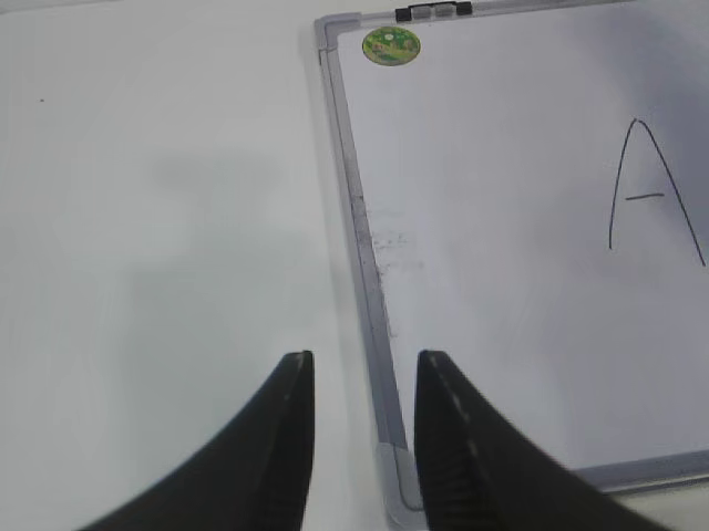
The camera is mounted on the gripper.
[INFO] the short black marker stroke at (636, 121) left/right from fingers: 23 centimeters to the right.
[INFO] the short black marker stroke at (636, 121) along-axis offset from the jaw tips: 37 centimeters.
